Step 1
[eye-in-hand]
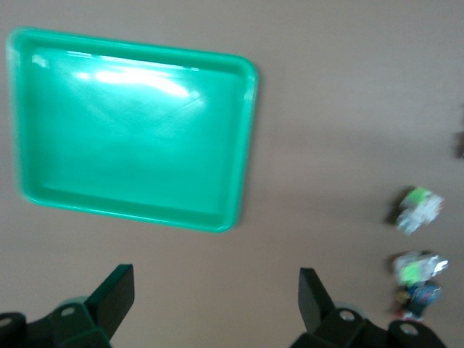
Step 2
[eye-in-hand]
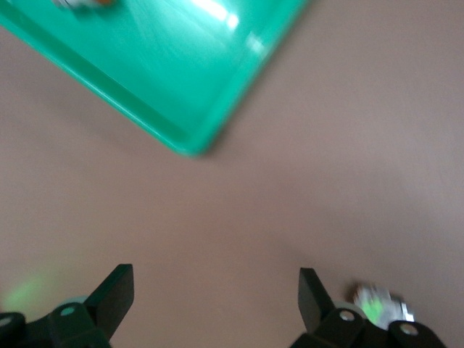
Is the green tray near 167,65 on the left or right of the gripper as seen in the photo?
Left.
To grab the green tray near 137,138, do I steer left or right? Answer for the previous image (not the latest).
Left.
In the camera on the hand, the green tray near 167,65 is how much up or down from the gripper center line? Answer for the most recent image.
6.9 in up.
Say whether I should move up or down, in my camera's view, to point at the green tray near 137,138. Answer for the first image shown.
Up.
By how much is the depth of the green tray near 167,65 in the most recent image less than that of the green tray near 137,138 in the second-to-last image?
3.9 in.
